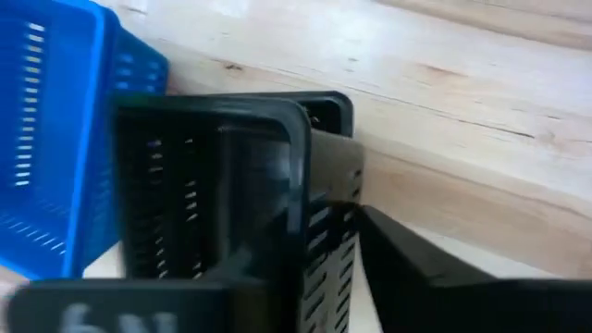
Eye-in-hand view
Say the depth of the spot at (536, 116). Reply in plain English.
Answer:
Roughly 6.1 inches from the viewpoint.
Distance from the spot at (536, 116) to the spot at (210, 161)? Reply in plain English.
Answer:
Just about 6.7 inches.
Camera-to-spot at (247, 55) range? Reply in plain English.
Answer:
Close to 7.6 inches.
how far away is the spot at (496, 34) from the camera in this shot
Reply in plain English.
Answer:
Depth: 6.1 inches.
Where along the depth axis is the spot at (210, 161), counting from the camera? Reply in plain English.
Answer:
Looks like 5.9 inches.
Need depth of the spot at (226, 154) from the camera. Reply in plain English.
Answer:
The camera is 5.9 inches from the spot at (226, 154).
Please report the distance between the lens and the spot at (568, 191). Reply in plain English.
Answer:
Somewhere near 6.1 inches.
